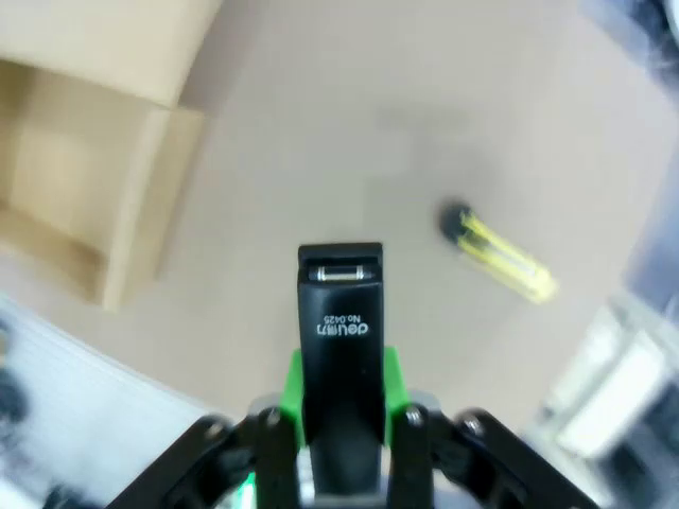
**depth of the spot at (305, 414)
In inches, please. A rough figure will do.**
The camera is 5 in from the spot at (305, 414).

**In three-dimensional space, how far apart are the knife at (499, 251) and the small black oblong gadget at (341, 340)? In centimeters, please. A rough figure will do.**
Straight line: 30 cm.

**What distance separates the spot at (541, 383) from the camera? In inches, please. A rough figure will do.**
17 in from the camera.

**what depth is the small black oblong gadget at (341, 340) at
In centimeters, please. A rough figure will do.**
I'd estimate 12 cm.

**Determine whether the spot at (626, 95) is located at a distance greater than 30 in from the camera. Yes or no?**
no

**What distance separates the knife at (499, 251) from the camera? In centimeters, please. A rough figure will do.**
Somewhere near 36 cm.

